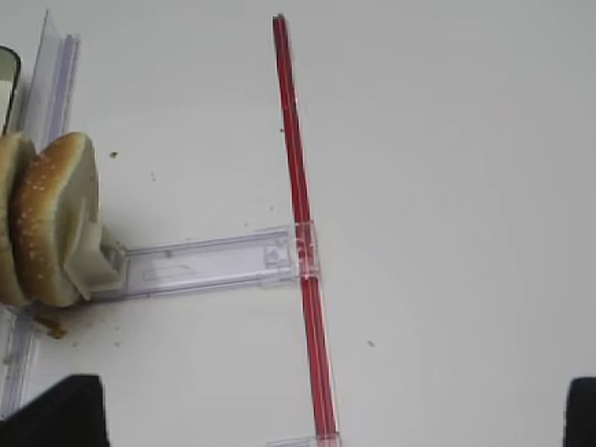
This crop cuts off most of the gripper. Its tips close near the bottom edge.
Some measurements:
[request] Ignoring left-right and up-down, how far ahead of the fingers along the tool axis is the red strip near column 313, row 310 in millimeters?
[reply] Roughly 240 millimetres.
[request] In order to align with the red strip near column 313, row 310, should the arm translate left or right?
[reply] Left.
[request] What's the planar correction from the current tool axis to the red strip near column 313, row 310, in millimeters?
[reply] Left: 12 millimetres, down: 101 millimetres.
